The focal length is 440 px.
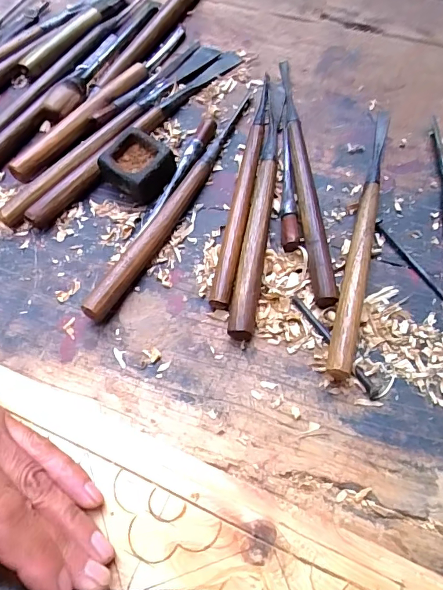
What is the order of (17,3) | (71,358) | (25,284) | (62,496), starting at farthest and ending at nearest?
(17,3), (25,284), (71,358), (62,496)

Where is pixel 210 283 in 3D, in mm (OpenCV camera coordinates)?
(-8, -8, 334)

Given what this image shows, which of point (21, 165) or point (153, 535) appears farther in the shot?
point (21, 165)

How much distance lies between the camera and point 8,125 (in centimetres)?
40.1

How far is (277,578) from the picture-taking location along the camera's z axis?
0.23m

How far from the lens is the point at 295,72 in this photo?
0.43m

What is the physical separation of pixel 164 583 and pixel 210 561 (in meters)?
0.03

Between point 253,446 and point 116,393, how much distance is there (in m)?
0.10

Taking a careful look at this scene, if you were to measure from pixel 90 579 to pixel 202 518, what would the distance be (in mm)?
61

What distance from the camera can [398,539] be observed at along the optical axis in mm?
257

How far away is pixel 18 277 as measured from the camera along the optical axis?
0.35 metres

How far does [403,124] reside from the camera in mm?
386

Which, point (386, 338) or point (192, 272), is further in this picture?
point (192, 272)

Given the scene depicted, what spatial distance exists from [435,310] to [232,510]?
19.6cm

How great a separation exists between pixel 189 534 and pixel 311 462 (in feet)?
0.28

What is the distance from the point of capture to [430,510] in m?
0.26

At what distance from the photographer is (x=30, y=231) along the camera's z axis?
0.37 metres

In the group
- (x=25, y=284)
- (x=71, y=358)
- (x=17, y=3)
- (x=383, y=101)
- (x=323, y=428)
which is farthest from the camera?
(x=17, y=3)

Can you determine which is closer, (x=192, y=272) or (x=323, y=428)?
(x=323, y=428)

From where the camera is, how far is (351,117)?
39.6 cm

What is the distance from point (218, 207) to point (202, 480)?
21.3 cm

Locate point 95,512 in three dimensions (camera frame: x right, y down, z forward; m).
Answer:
(-0.069, 0.119, 0.242)

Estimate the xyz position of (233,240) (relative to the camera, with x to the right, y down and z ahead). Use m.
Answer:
(0.009, -0.041, 0.336)
